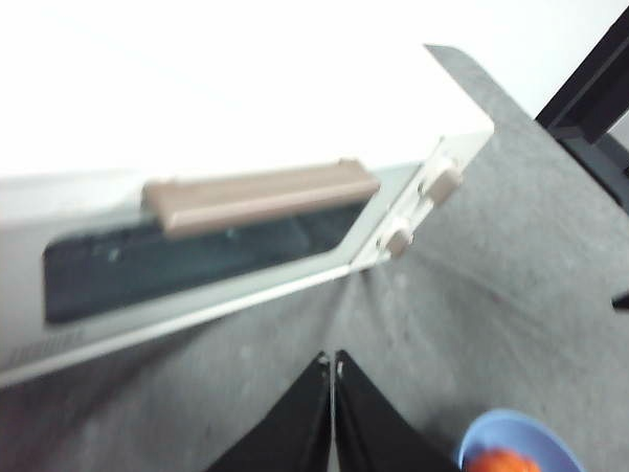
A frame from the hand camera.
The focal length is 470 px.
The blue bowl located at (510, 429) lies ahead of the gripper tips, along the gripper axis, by 23.0 centimeters.
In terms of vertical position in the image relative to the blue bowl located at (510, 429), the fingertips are further up.
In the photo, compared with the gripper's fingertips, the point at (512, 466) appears lower.
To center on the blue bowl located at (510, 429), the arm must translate right.
